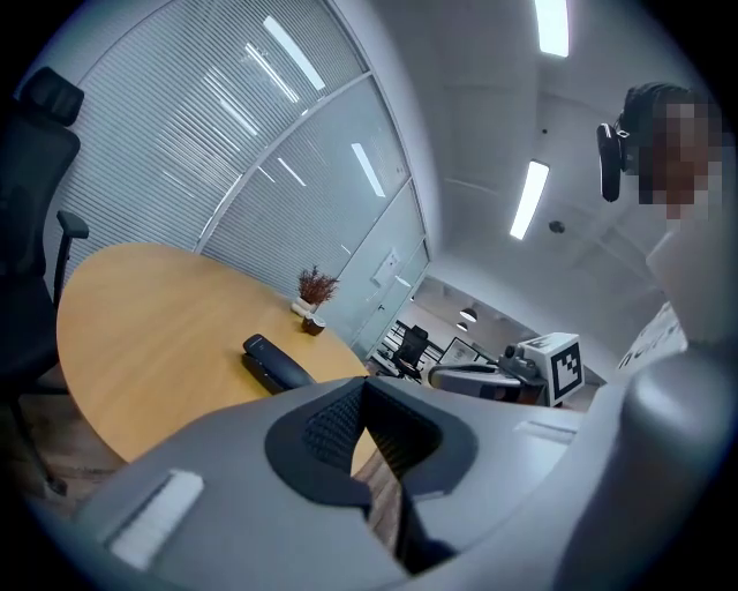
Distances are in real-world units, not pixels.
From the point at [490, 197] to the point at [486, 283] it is 1.55 metres.
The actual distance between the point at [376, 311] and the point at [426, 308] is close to 2.53 metres.
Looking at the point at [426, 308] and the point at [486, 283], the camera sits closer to the point at [486, 283].
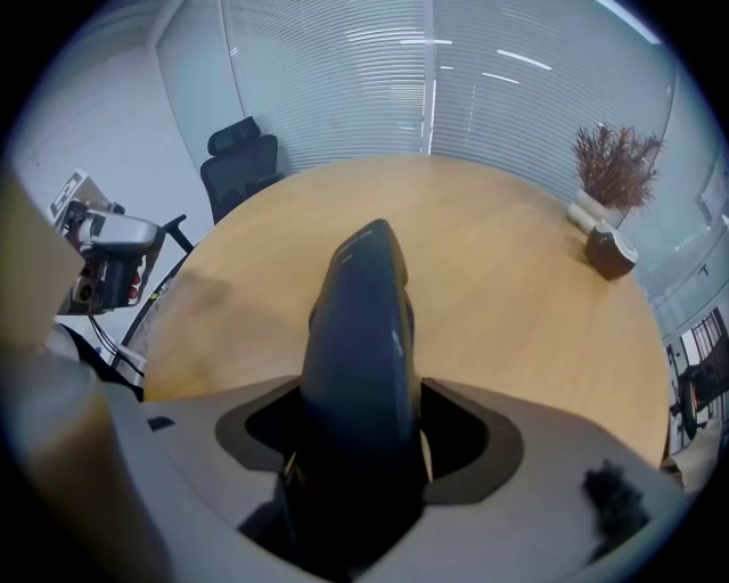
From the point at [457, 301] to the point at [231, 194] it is 1.24 metres.
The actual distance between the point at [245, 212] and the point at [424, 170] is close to 0.44 metres.
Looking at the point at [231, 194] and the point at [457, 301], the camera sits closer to the point at [457, 301].
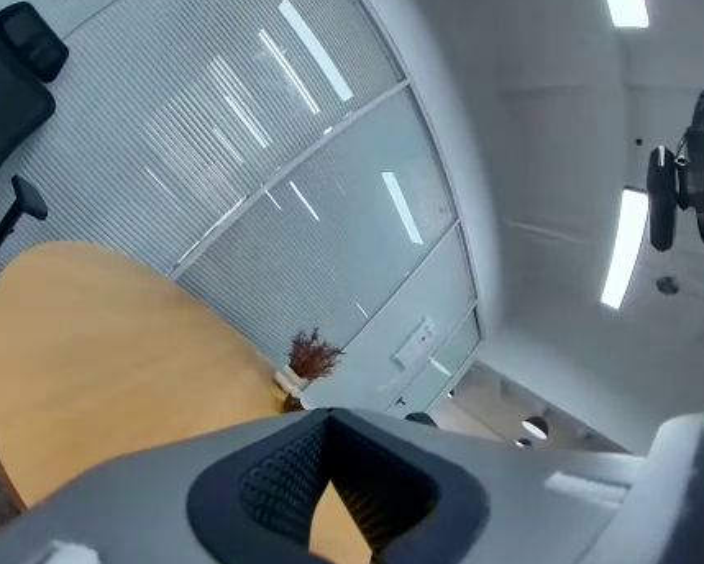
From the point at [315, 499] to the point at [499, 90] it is 2.78 metres.
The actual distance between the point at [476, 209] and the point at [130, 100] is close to 2.40 metres.
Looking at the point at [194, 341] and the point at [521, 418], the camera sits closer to the point at [194, 341].
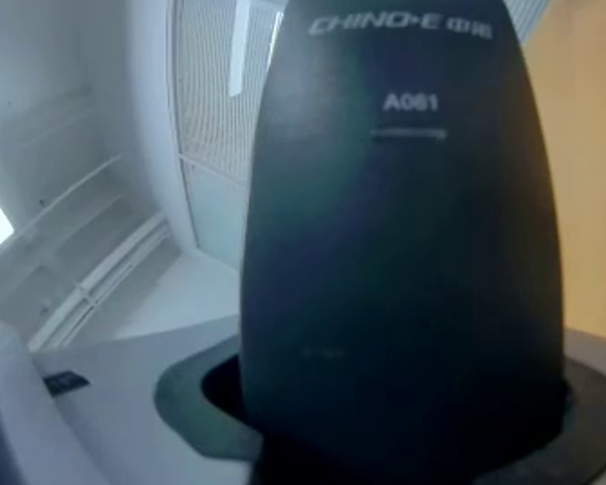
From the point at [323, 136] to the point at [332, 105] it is 0.01 metres.
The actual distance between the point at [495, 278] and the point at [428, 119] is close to 0.05 metres.
